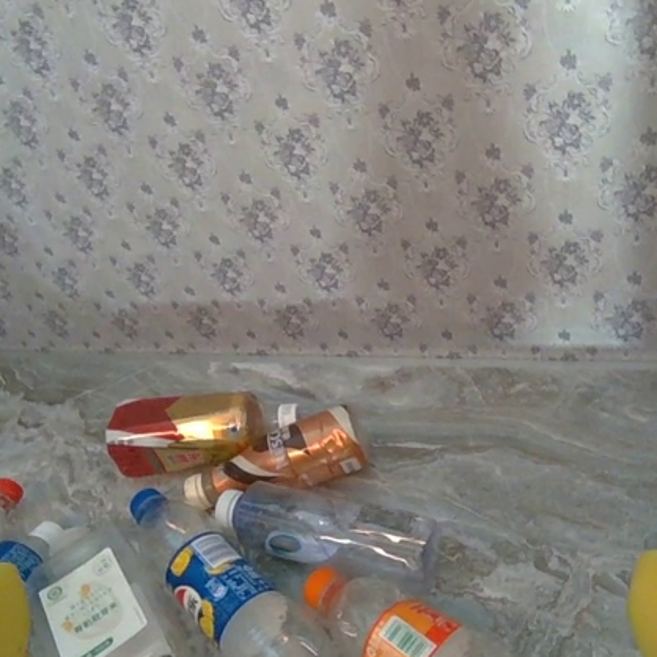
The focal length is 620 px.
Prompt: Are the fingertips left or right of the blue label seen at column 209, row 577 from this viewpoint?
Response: Right

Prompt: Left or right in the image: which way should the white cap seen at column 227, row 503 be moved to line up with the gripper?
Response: Right

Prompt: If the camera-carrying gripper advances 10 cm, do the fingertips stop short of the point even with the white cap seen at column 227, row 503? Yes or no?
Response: Yes

